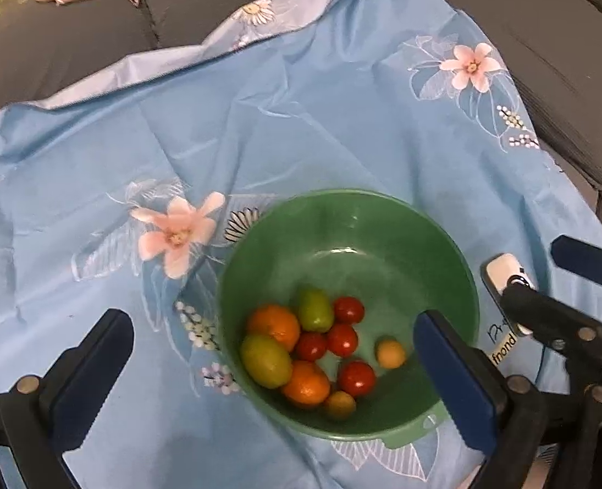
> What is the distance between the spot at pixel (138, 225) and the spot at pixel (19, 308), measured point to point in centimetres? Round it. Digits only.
17
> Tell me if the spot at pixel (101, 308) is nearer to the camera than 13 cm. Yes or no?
no
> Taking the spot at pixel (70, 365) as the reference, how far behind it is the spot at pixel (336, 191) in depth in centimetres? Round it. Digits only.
22
